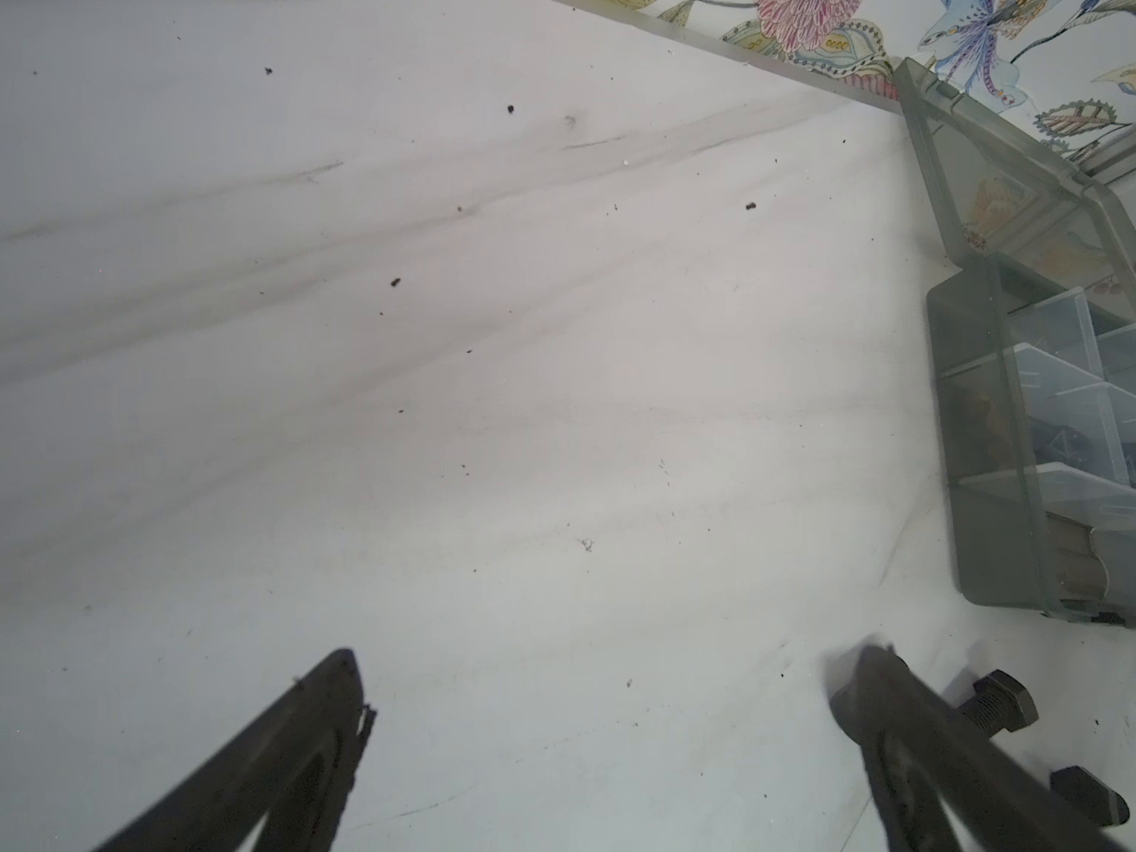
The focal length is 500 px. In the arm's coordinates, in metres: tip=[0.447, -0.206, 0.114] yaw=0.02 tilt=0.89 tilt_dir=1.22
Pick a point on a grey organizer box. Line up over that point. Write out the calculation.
Grey organizer box: at (1110, 494)
Going straight down, the gripper lands at: (498, 634)
Gap right in the picture ≈ 0.324 m
Gap up in the picture ≈ 0.059 m
Picture right, in the arm's axes = (cos(yaw), sin(yaw)) = (cos(0.02), sin(0.02)) = (1.000, 0.020)
Picture up, in the arm's axes = (-sin(yaw), cos(yaw)) = (-0.020, 1.000)
Move = gap right · picture right + gap up · picture up = 0.324 · (1.000, 0.020) + 0.059 · (-0.020, 1.000) = (0.323, 0.065) m
Goal = tip + move = (0.447, -0.206) + (0.323, 0.065) = (0.770, -0.141) m
Length of the move = √(0.323² + 0.065²) = 0.329 m
Already lined up (within 0.02 m)? 0.329 ≥ 0.02, so no
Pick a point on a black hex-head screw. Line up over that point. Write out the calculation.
Black hex-head screw: at (1001, 708)
Going straight down, the gripper lands at: (498, 634)
Gap right in the picture ≈ 0.243 m
Gap up in the picture ≈ -0.039 m
Picture right, in the arm's axes = (cos(yaw), sin(yaw)) = (cos(0.02), sin(0.02)) = (1.000, 0.020)
Picture up, in the arm's axes = (-sin(yaw), cos(yaw)) = (-0.020, 1.000)
Move = gap right · picture right + gap up · picture up = 0.243 · (1.000, 0.020) + (-0.039) · (-0.020, 1.000) = (0.244, -0.034) m
Goal = tip + move = (0.447, -0.206) + (0.244, -0.034) = (0.691, -0.240) m
Length of the move = √(0.244² + (-0.034)²) = 0.246 m
Already lined up (within 0.02 m)? 0.246 ≥ 0.02, so no
